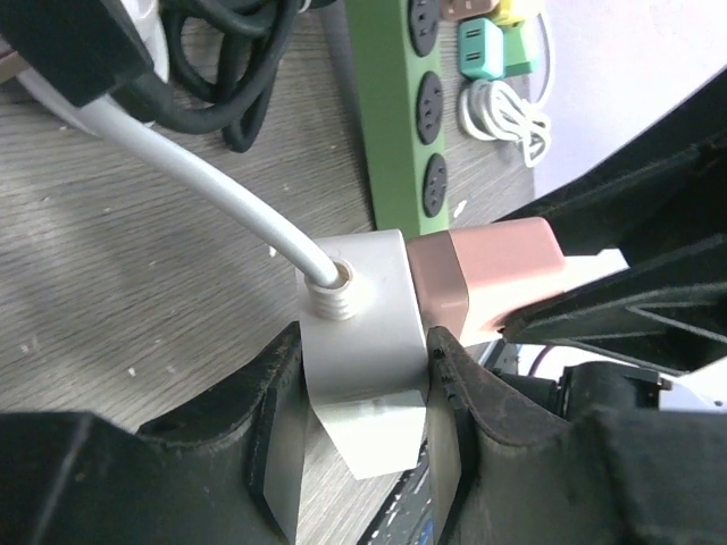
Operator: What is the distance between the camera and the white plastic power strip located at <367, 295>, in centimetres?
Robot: 12.5
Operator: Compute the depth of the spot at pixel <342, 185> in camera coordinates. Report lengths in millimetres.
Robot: 264
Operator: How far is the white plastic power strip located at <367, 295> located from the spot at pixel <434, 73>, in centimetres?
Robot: 16.7
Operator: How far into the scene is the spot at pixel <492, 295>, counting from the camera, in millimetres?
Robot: 140
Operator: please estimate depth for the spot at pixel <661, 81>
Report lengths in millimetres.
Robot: 570
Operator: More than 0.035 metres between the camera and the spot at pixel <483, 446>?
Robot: Yes
